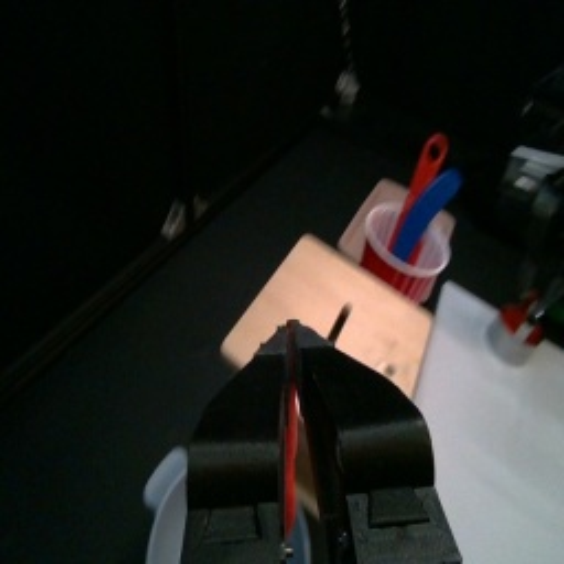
### Camera distance of the spot at pixel column 487, row 289? Answer in a sentence.
From where the picture was taken, the spot at pixel column 487, row 289 is about 20.3 in away.

### Under 10 in from the camera, the spot at pixel column 311, row 124? Answer yes or no.
no

### I wonder if the spot at pixel column 131, row 296 is further away from the camera than the spot at pixel column 549, row 536. Answer yes or no.
yes

### Find the real distance, not the image one, between the spot at pixel column 29, row 221 and the spot at pixel column 549, row 536. Answer in a sentence.
The direct distance between the spot at pixel column 29, row 221 and the spot at pixel column 549, row 536 works out to 20.6 in.

### What's the camera's distance to the spot at pixel column 197, row 144? Answer in a sentence.
The spot at pixel column 197, row 144 lies at roughly 18.8 in from the camera.

### Roughly how much farther back than the spot at pixel column 29, row 221 is the spot at pixel column 183, row 212? Answer in a sentence.
Behind the spot at pixel column 29, row 221, at a greater camera distance, sits the spot at pixel column 183, row 212, by 6.5 in.

### For the log: distance between the spot at pixel column 197, row 144 and the spot at pixel column 131, row 296? Answer in a sentence.
The Euclidean distance from the spot at pixel column 197, row 144 to the spot at pixel column 131, row 296 measures 7.0 in.

